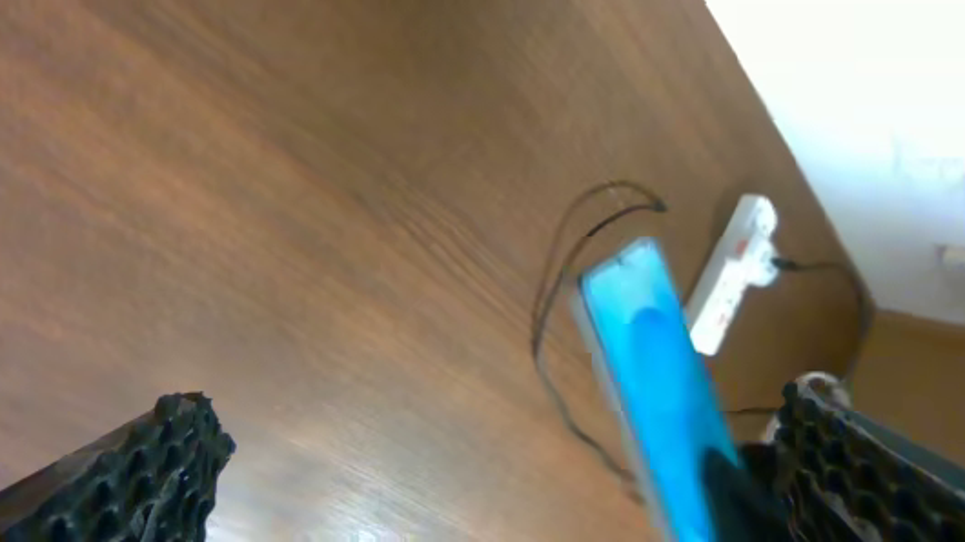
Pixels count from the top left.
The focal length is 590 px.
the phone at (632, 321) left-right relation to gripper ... right
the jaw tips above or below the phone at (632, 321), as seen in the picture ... below
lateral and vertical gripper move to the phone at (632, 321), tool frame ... 5.2 cm right; 7.2 cm down
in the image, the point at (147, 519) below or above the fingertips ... below
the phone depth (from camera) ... 24.0 cm
